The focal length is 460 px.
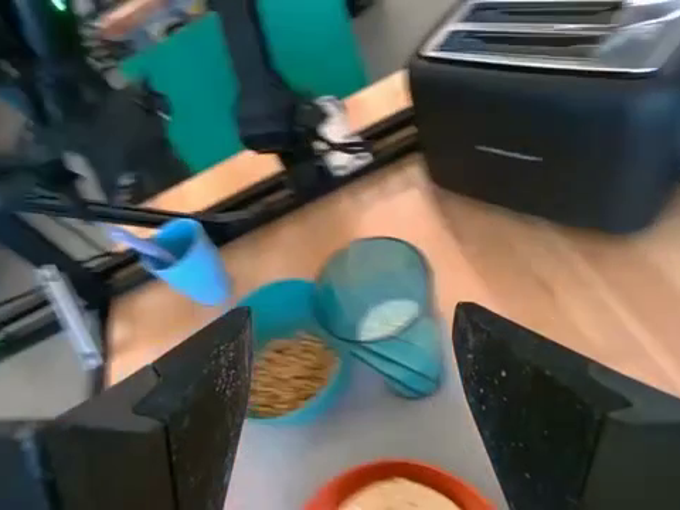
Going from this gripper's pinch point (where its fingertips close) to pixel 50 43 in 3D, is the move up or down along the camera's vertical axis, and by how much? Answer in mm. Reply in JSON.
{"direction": "up", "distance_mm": 160}

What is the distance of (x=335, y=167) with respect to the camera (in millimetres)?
642

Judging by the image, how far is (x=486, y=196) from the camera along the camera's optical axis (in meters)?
0.525

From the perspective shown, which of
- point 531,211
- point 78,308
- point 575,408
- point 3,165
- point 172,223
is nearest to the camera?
point 575,408

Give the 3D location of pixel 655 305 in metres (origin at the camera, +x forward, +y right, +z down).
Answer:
(0.422, 0.276, 0.044)

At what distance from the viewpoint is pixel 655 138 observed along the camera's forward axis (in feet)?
1.207

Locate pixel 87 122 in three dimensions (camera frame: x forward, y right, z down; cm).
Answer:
(32.4, -18.8, -9.8)

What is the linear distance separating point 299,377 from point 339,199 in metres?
0.271

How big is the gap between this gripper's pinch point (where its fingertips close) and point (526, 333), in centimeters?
3.9

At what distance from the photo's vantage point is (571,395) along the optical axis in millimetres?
65

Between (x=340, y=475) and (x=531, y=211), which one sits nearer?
(x=340, y=475)

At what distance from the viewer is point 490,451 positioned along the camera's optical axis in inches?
3.53

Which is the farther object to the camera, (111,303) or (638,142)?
(111,303)

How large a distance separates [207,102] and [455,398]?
1.654 metres

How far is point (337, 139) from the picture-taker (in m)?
0.645

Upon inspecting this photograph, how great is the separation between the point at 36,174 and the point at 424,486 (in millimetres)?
385

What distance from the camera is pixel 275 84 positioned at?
0.540 metres

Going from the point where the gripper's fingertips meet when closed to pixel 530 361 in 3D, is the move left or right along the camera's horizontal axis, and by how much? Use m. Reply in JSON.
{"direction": "right", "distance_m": 0.028}

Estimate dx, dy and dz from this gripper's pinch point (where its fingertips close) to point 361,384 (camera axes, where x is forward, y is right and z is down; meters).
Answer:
(0.356, 0.019, 0.112)

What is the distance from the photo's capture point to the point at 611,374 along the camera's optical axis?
2.79 inches

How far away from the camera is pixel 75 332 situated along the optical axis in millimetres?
595

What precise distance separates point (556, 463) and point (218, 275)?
1.750 feet

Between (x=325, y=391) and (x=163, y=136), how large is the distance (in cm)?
25.4

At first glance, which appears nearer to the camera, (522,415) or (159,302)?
(522,415)

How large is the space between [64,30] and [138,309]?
1.448 feet

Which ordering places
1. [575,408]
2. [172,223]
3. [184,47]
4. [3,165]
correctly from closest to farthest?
[575,408] → [3,165] → [172,223] → [184,47]

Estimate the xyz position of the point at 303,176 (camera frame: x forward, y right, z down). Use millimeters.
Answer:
(630, -51, -108)
